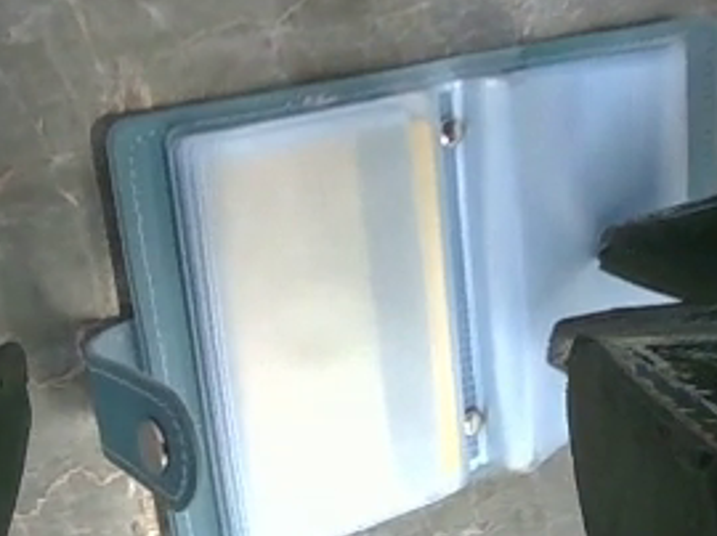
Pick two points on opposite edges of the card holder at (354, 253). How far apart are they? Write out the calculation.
True size ≈ 9.9 cm
Opposite edges: (380, 76), (454, 489)
Size in pixels = sqrt((454 - 380)^2 + (489 - 76)^2) = 420 px
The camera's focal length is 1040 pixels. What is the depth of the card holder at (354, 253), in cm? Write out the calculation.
Distance = focal length * true size / size in pixels = 1040 * 9.9 / 420 = 24.5 cm
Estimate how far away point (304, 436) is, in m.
0.227
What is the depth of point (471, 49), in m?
0.240
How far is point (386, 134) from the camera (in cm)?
22.4
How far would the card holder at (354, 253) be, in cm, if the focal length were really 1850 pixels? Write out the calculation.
Distance = focal length * true size / size in pixels = 1850 * 9.9 / 420 = 43.6 cm
